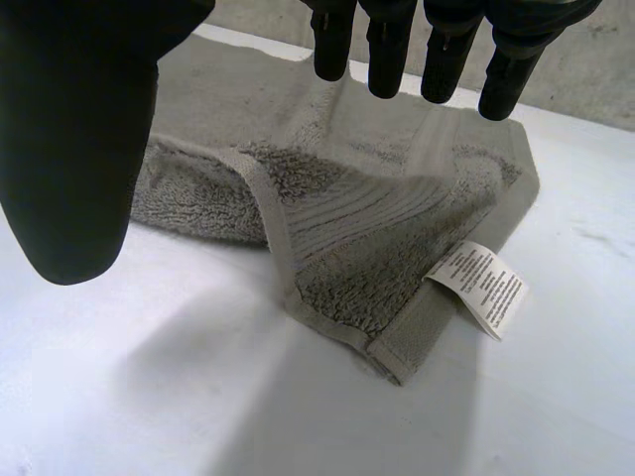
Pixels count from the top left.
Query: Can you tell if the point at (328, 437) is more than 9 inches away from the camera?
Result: no
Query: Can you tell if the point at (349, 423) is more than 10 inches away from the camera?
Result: no
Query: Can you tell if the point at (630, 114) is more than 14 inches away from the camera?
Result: yes
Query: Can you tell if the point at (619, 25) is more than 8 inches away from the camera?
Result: yes
